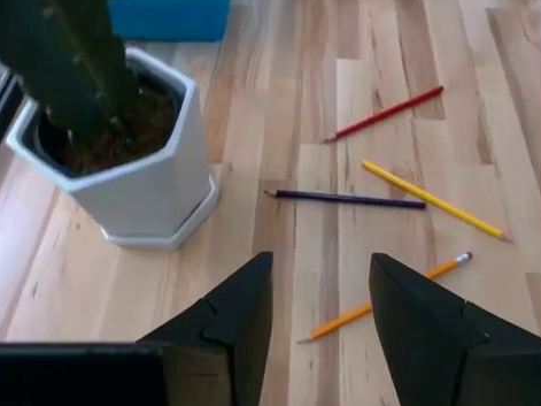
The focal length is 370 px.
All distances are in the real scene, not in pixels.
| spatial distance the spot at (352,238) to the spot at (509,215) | 17.3 centimeters. |
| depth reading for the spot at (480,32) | 51.2 centimeters. |
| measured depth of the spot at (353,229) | 38.8 centimeters. |
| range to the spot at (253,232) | 39.4 centimeters. |
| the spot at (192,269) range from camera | 38.0 centimeters. |
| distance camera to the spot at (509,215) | 38.1 centimeters. |
